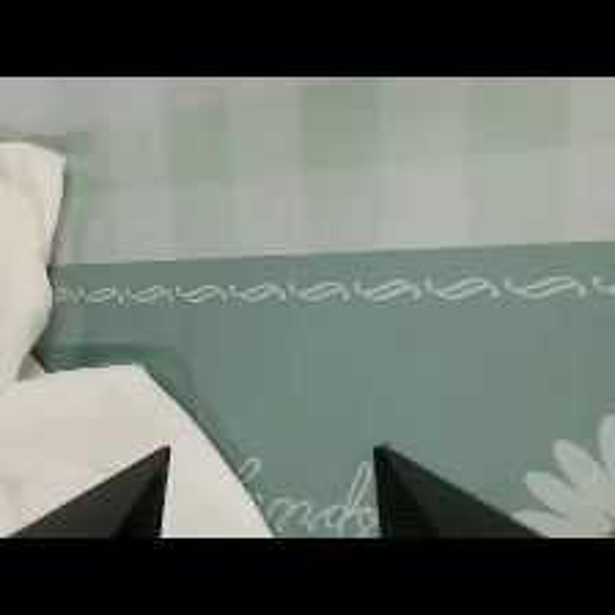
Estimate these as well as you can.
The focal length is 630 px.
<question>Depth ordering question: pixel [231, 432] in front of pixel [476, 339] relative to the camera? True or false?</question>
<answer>False</answer>
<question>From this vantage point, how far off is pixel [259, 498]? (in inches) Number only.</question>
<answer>14.0</answer>
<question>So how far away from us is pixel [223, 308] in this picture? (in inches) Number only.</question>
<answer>13.7</answer>
